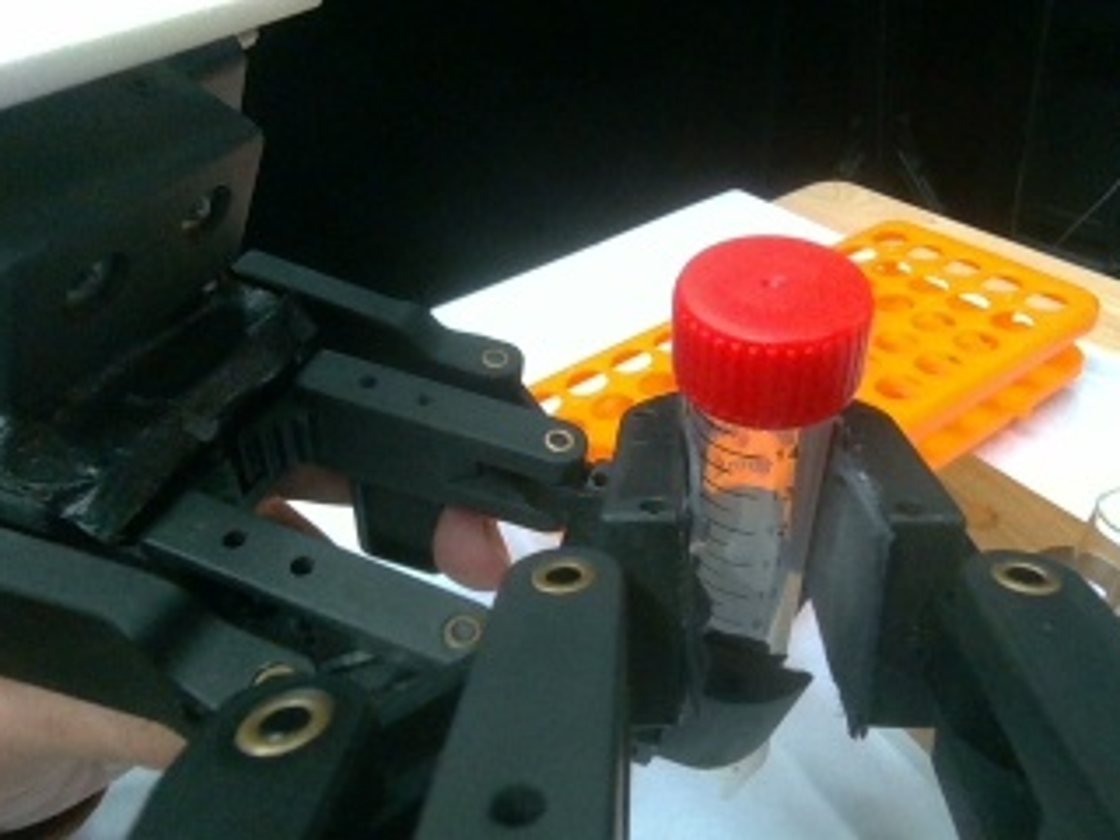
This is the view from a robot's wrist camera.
Suppose the orange rack at column 981, row 320 moved straight down the image without any sideways drift. Would it end up in the left half of the frame?
no
If the hand sits mid-frame, which side of it, left or right, has less room to spare because of the orange rack at column 981, row 320?
right
